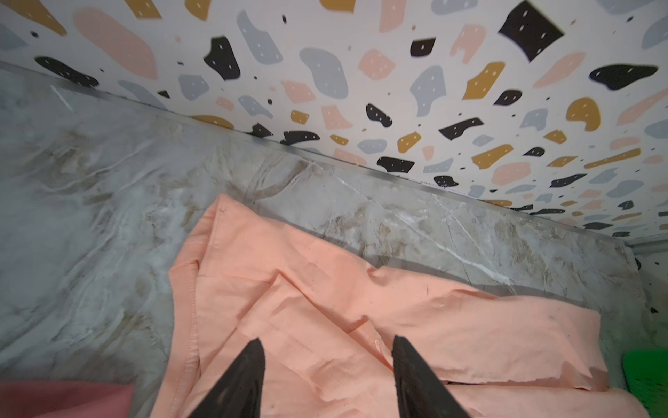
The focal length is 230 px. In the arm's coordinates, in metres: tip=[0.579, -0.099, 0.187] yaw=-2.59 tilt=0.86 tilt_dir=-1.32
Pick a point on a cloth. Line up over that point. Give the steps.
Cloth: at (265, 282)
Where the gripper would land: (274, 326)
Gap right in the picture ≈ -0.013 m
Gap up in the picture ≈ 0.042 m
Picture right, in the arm's axes = (cos(yaw), sin(yaw)) = (cos(-2.59), sin(-2.59)) = (-0.852, -0.524)
Picture up, in the arm's axes = (-sin(yaw), cos(yaw)) = (0.524, -0.852)
Move = gap right × picture right + gap up × picture up = -0.013 × (-0.852, -0.524) + 0.042 × (0.524, -0.852) = (0.033, -0.029) m
New position = tip + move = (0.579, -0.099) + (0.033, -0.029) = (0.612, -0.128) m
Length of the move = √(0.033² + (-0.029)²) = 0.044 m
Lined up to begin with (within 0.02 m)? 0.044 ≥ 0.02, so no
